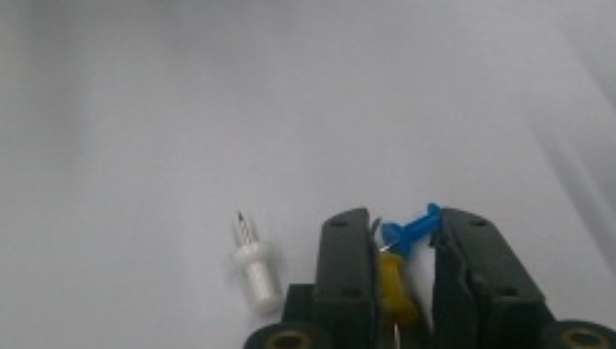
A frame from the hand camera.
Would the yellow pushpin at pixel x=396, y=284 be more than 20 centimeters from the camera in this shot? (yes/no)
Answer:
No
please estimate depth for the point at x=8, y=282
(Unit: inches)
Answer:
4.8
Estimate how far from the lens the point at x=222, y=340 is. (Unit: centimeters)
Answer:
10.9
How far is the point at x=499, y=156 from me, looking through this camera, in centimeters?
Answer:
12.7
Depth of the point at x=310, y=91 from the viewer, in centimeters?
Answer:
14.4
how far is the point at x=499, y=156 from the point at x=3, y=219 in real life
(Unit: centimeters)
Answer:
11.5
